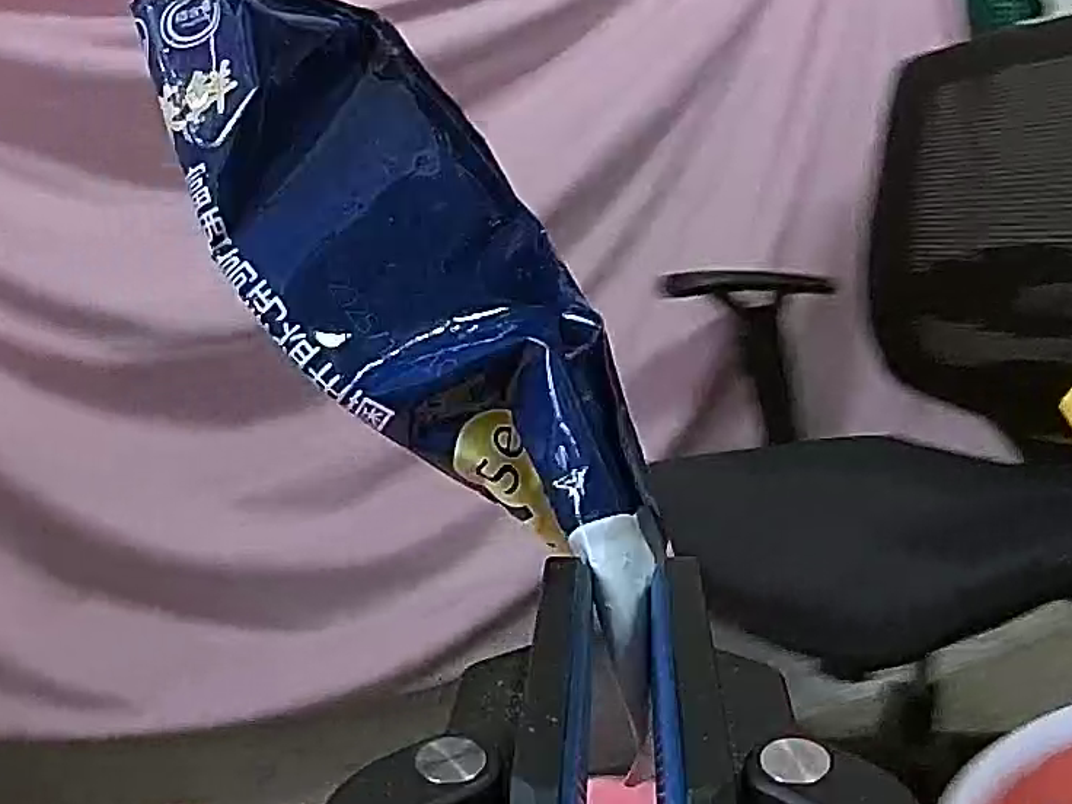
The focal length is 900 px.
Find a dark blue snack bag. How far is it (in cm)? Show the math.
Position in the image: (366, 220)
Endpoints: (341, 403), (548, 241)
Span in the image = √((548 − 341)² + (403 − 241)²) = 263 px
Actual span ≈ 3.7 cm
Distance from the camera = focal length × actual span ÷ span in the image = 900 × 3.7 ÷ 263 = 12.7 cm
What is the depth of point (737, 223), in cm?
114.2
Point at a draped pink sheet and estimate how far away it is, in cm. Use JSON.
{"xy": [18, 482], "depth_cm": 86.1}
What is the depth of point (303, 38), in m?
0.11
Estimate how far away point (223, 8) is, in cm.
11.6
